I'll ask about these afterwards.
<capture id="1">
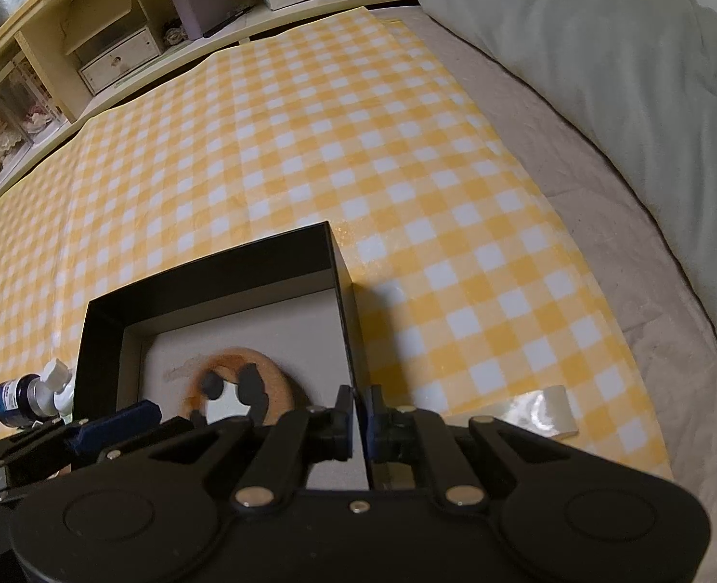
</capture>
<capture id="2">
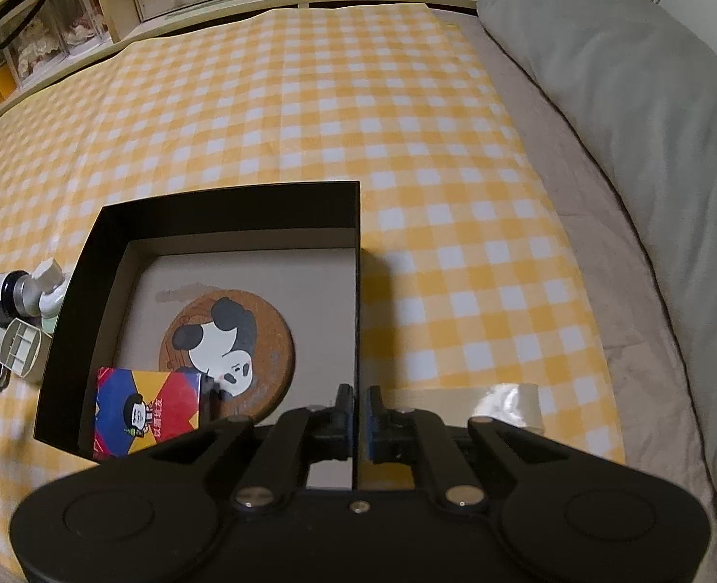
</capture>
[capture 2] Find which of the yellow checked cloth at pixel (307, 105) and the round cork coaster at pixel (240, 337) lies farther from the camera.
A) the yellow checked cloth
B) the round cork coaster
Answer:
A) the yellow checked cloth
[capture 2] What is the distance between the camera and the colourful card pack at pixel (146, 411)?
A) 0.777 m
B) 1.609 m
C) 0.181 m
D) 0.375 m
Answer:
C) 0.181 m
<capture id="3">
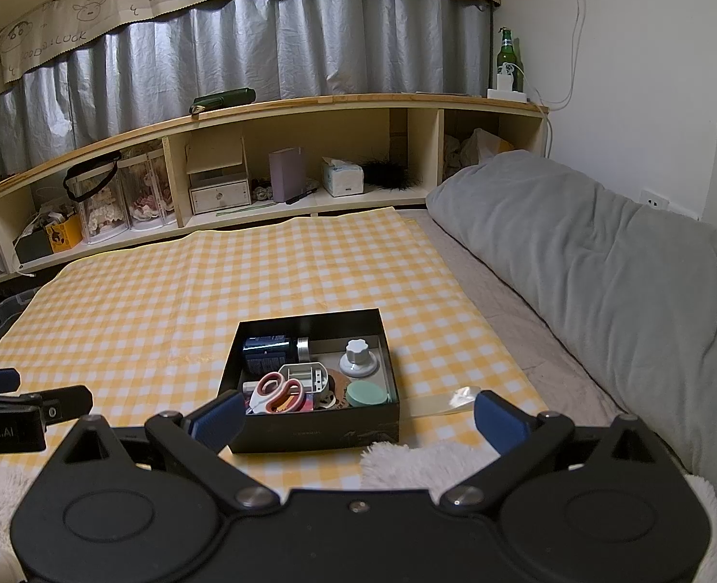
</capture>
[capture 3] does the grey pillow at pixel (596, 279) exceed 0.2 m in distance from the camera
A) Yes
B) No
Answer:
A) Yes
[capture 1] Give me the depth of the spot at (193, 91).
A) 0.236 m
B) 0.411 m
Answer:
B) 0.411 m
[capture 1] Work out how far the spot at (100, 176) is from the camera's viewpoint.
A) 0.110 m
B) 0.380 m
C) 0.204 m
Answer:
B) 0.380 m
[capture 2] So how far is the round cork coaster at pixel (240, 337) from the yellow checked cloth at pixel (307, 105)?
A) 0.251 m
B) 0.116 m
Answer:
A) 0.251 m
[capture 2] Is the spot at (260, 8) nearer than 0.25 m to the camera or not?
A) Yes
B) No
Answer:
B) No
